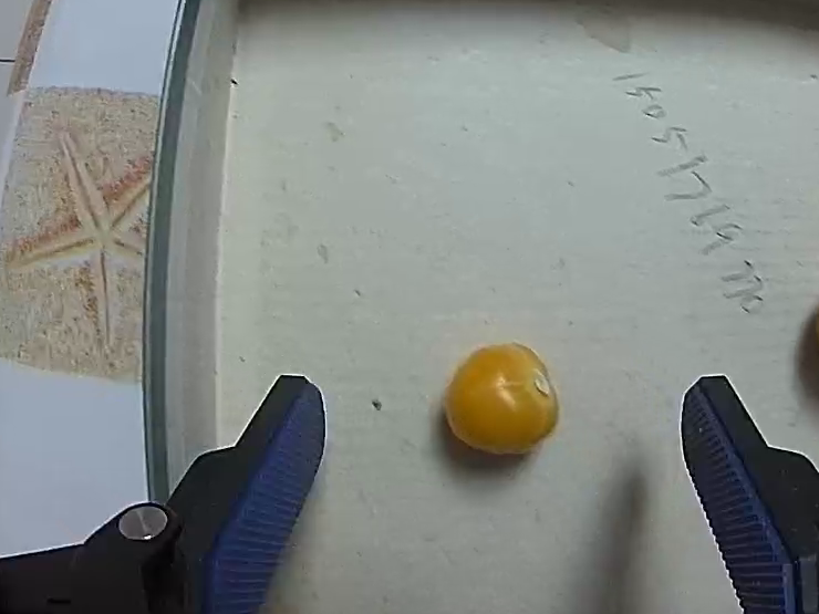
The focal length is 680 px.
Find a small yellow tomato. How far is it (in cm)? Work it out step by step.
Pixel: (498, 401)
Opposite edges: (448, 422), (550, 380)
Apparent size = √((550 − 448)² + (422 − 380)²) = 110 px
Real size ≈ 2.1 cm
Depth = focal length × real size / apparent size = 680 × 2.1 / 110 = 13.0 cm
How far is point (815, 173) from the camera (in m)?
0.165
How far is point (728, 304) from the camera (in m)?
0.155
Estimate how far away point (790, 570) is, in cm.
6.9
